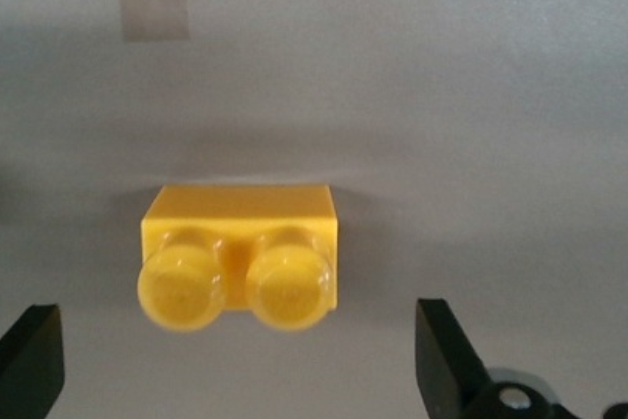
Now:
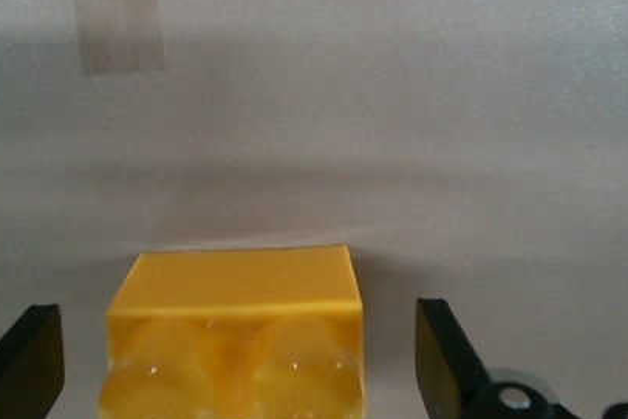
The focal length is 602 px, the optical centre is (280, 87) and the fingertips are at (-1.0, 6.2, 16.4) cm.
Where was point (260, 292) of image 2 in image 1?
[259, 213]
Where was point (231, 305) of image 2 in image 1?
[237, 220]
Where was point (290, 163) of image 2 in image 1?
[285, 117]
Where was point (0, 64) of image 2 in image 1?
[57, 30]
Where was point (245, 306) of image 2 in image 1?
[247, 221]
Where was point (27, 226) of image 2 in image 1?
[74, 160]
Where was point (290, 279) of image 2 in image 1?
[282, 205]
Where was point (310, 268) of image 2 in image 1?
[298, 198]
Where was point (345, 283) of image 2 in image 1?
[325, 209]
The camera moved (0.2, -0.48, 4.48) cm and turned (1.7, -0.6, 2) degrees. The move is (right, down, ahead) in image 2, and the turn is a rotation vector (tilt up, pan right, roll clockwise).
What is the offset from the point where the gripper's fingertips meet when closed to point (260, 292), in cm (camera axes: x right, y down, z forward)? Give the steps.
Match in image 1: (259, 213)
Lens distortion: small
Without the rotation = (259, 213) rotated by (-1.7, 0.6, -2) degrees = (270, 232)
Shift in y = 232 − 292 = -60 px
Pixels from centre = 232 − 87 = 145 px
Depth = (focal length × move down − pixels from centre × move ahead) ÷ shift = (602 × (-0.48) − 145 × 4.48) ÷ (-60) = (-288.96 − 649.6) ÷ (-60) = -938.56 ÷ (-60) = 15.6 cm
Right of the camera = (x − centre x) × depth ÷ focal length = (260 − 280) × 15.6 ÷ 602 = -0.5 cm
Down from the camera = (y − centre y) × depth ÷ focal length = (292 − 87) × 15.6 ÷ 602 = 5.3 cm
Offset = (right, down, depth) − fingertips = (-0.5, 5.3, 15.6) − (-1.0, 6.2, 16.4) = (0.5, -0.9, -0.8) cm
Would the fingertips close on that exact spot? yes
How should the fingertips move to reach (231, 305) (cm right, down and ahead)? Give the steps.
Match in image 1: (237, 220)
Lens distortion: small
Without the rotation = (237, 220) rotated by (-1.7, 0.6, -2) degrees = (248, 240)
Shift in y = 240 − 305 = -65 px
Pixels from centre = 240 − 87 = 153 px
Depth = (focal length × move down − pixels from centre × move ahead) ÷ shift = (602 × (-0.48) − 153 × 4.48) ÷ (-65) = (-288.96 − 685.44) ÷ (-65) = -974.4 ÷ (-65) = 15.0 cm
Right of the camera = (x − centre x) × depth ÷ focal length = (231 − 280) × 15.0 ÷ 602 = -1.2 cm
Down from the camera = (y − centre y) × depth ÷ focal length = (305 − 87) × 15.0 ÷ 602 = 5.4 cm
Offset = (right, down, depth) − fingertips = (-1.2, 5.4, 15.0) − (-1.0, 6.2, 16.4) = (-0.2, -0.8, -1.4) cm
Would the fingertips close on that exact spot? yes
